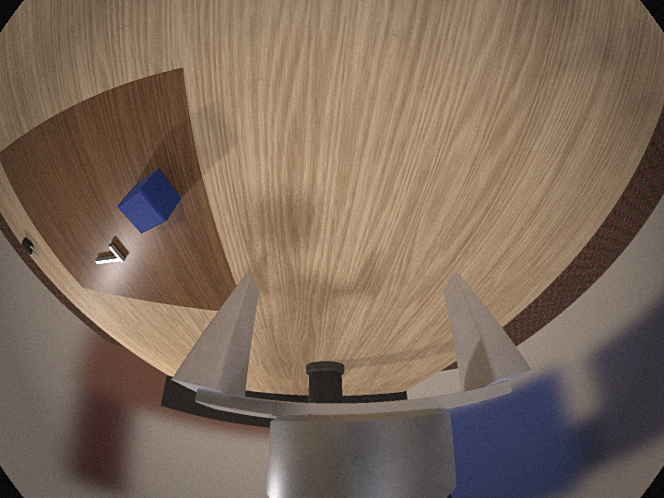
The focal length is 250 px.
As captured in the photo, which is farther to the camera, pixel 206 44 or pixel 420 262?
pixel 420 262

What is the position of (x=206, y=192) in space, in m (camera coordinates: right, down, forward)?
(-0.105, -0.047, 0.183)

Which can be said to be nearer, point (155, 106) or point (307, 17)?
point (307, 17)

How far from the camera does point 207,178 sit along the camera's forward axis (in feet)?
0.570

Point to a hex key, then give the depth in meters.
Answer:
(112, 257), 0.232 meters

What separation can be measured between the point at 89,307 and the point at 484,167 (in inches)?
30.05

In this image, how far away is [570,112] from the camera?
0.378ft

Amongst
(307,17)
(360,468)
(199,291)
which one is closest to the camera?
(360,468)

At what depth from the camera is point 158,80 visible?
0.360 feet

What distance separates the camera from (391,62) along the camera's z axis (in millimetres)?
116

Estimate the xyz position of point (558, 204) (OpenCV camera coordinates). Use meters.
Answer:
(0.252, -0.050, 0.189)

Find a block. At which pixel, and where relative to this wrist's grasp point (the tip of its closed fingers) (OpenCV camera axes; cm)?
(149,202), offset (-14.8, -5.3, 2.5)

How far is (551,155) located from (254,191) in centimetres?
26.7

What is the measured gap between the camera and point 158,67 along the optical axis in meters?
0.103

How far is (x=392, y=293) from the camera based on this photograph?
30.0 centimetres

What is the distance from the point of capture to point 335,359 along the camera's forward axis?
0.494m

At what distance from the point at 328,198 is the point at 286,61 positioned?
109 mm

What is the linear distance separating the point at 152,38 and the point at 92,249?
29.4 centimetres

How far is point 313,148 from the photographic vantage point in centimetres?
16.1
